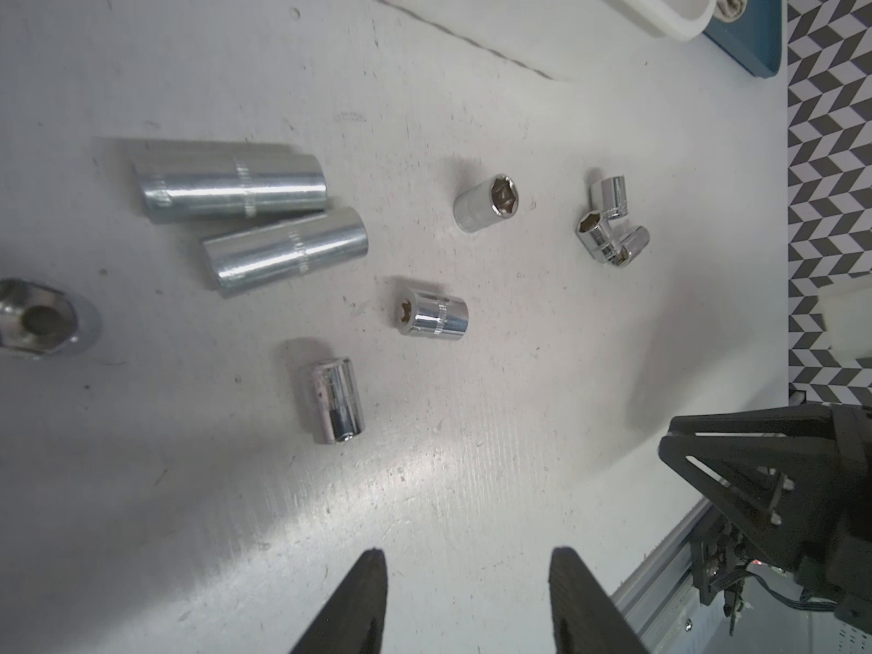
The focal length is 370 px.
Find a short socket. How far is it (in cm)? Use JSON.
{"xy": [432, 314], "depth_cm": 14.2}
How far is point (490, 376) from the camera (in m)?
0.185
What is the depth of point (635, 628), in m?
0.267
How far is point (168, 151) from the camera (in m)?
0.097
